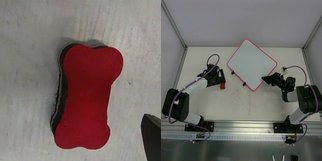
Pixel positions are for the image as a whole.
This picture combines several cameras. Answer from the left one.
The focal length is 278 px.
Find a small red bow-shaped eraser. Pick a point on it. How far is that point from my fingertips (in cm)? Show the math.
Where the fingertips would meet: at (60, 120), depth ≈ 14.9 cm
Small red bow-shaped eraser: at (85, 97), depth ≈ 17.5 cm
Forward = object depth - fingertip depth = 17.5 - 14.9 = 2.6 cm
Right of the fingertips ≈ 1.5 cm
Down from the fingertips ≈ -1.2 cm
Total distance = sqrt(forward^2 + right^2 + down^2) = sqrt(2.6^2 + 1.5^2 + (-1.2)^2) = 3.2 cm
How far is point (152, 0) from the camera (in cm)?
18.3
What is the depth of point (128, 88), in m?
0.20
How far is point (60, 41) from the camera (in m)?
0.18
